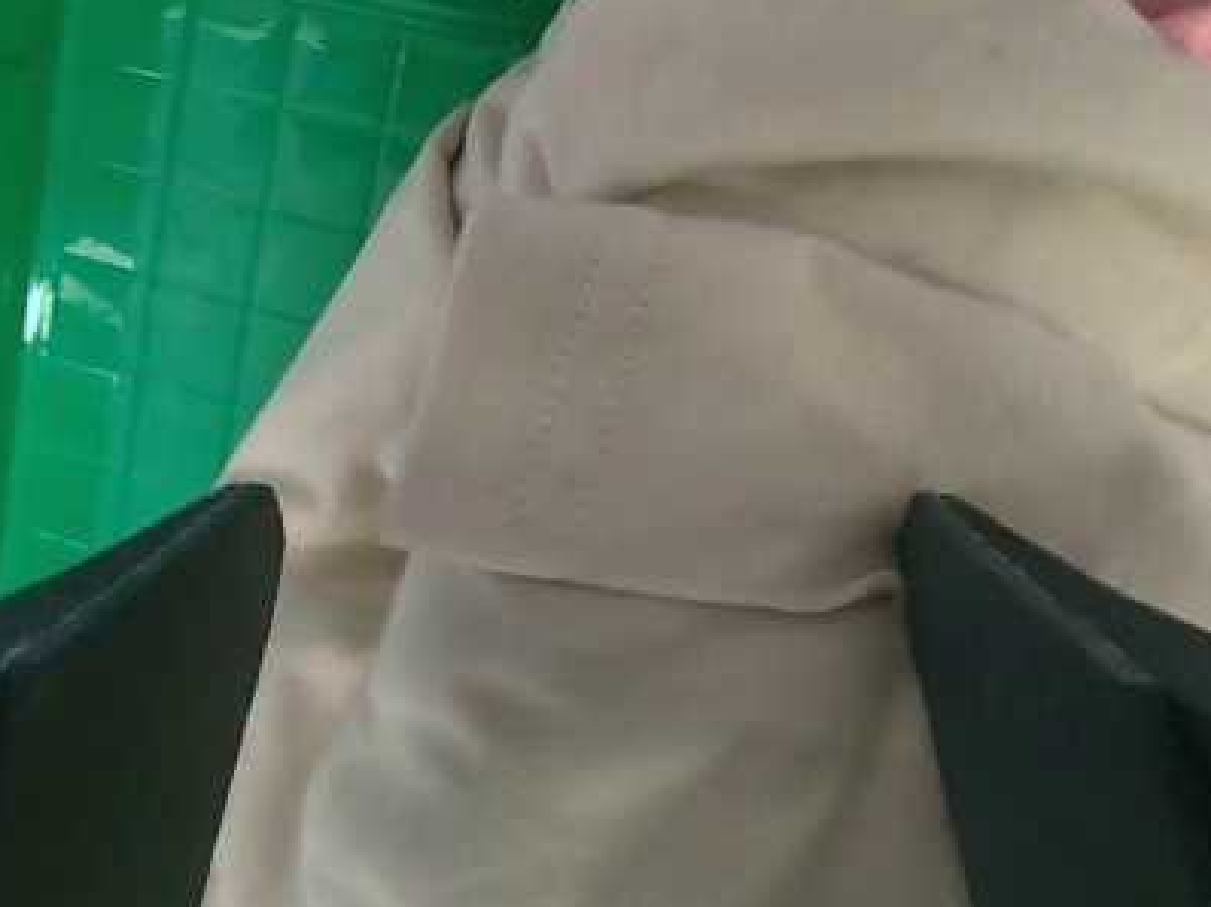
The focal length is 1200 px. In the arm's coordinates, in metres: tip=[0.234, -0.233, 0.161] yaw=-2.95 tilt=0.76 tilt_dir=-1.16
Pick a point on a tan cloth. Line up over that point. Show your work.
Tan cloth: pixel (847, 214)
Spot straight below the gripper: (581, 522)
Gap right in the image ≈ 0.031 m
Gap up in the image ≈ 0.039 m
Image right, in the arm's axes = (cos(yaw), sin(yaw)) = (cos(-2.95), sin(-2.95)) = (-0.982, -0.190)
Image up, in the arm's axes = (-sin(yaw), cos(yaw)) = (0.190, -0.982)
Move = gap right * image right + gap up * image up = 0.031 * (-0.982, -0.190) + 0.039 * (0.190, -0.982) = (-0.023, -0.044) m
Target = tip + move = (0.234, -0.233) + (-0.023, -0.044) = (0.211, -0.277) m
Length of the move = sqrt((-0.023)^2 + (-0.044)^2) = 0.050 m
Lined up before moving (within 0.02 m)? 0.050 >= 0.02, so no
